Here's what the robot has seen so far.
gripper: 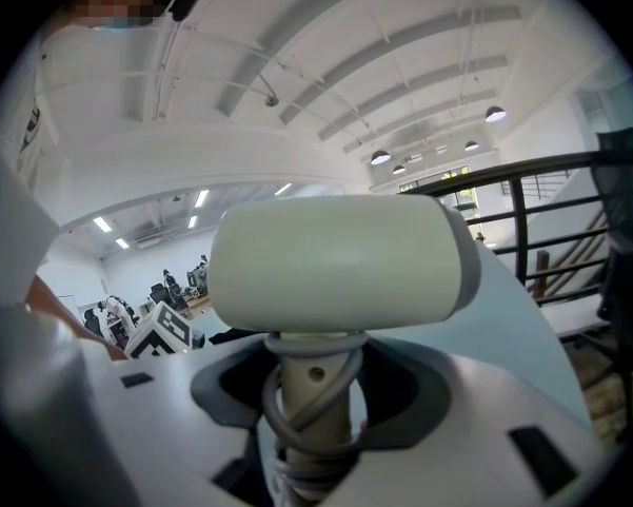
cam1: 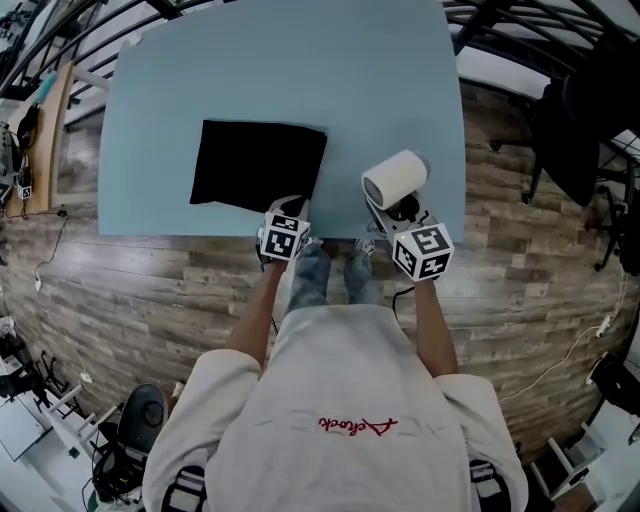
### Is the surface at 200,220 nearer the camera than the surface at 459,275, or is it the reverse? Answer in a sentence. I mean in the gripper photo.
Of the surface at 200,220 and the surface at 459,275, nearest the camera position is the surface at 459,275.

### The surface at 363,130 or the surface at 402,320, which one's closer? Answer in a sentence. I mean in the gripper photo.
From the camera's viewpoint, the closer of the surface at 402,320 and the surface at 363,130 is the surface at 402,320.

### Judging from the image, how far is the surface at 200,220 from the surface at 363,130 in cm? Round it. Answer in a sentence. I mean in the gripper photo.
As the crow flies, the surface at 200,220 to the surface at 363,130 is 671 cm.

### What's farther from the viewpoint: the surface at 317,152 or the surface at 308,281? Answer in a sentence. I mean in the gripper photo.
Between the surface at 317,152 and the surface at 308,281, the greater distance from the camera belongs to the surface at 317,152.

